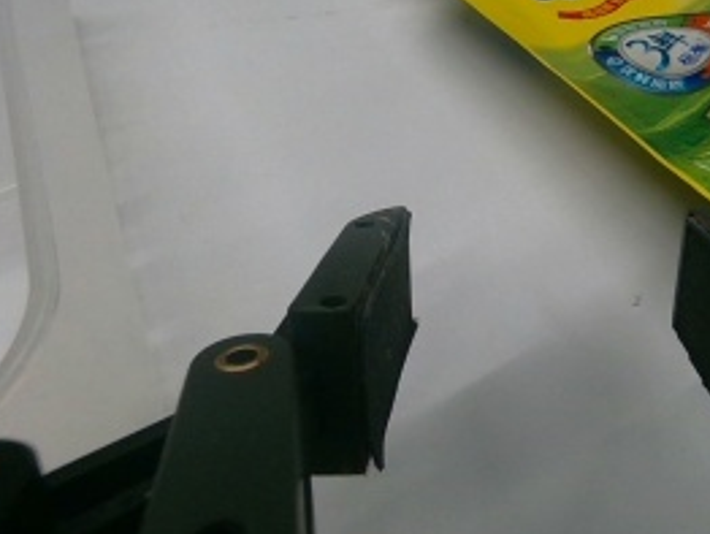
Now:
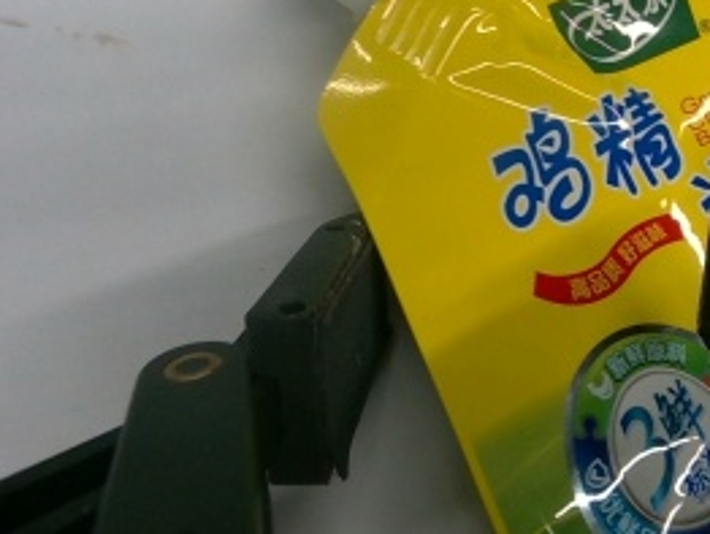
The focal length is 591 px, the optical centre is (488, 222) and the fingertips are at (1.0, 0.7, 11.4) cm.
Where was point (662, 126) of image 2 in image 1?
out of view
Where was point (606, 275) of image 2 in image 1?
[603, 9]
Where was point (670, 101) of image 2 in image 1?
out of view
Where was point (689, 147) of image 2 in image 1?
out of view
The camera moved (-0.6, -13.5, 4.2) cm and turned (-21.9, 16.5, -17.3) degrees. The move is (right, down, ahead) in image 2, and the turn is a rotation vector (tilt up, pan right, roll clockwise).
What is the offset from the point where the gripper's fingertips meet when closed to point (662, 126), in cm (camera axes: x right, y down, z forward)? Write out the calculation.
Same point in image 1: out of view, so can't triangulate
Estimated depth ≈ 12.7 cm
Right of the camera = (x − centre x) × depth ÷ focal length = (662 − 488) × 12.7 ÷ 591 = 3.7 cm
Down from the camera = (y − centre y) × depth ÷ focal length = (126 − 222) × 12.7 ÷ 591 = -2.1 cm
Offset = (right, down, depth) − fingertips = (3.7, -2.1, 12.7) − (1.0, 0.7, 11.4) = (2.7, -2.8, 1.3) cm
Between the fingers? no
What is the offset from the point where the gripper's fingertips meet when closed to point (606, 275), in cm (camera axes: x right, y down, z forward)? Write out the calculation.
Same point in image 1: (603, 9)
Lens distortion: small
Corrected for the turn = (603, 9) rotated by (21.9, -16.5, 17.3) degrees = (547, -257)
Parallax in y = -257 − 275 = -532 px
Pixels from centre = -257 − 222 = -479 px
Depth = (focal length × move down − pixels from centre × move ahead) ÷ parallax = (591 × (-13.5) − (-479) × 4.2) ÷ (-532) = (-7978.5 − (-2011.8)) ÷ (-532) = -5966.7 ÷ (-532) = 11.2 cm
Right of the camera = (x − centre x) × depth ÷ focal length = (606 − 488) × 11.2 ÷ 591 = 2.2 cm
Down from the camera = (y − centre y) × depth ÷ focal length = (275 − 222) × 11.2 ÷ 591 = 1.0 cm
Offset = (right, down, depth) − fingertips = (2.2, 1.0, 11.2) − (1.0, 0.7, 11.4) = (1.2, 0.3, -0.2) cm
Between the fingers? yes
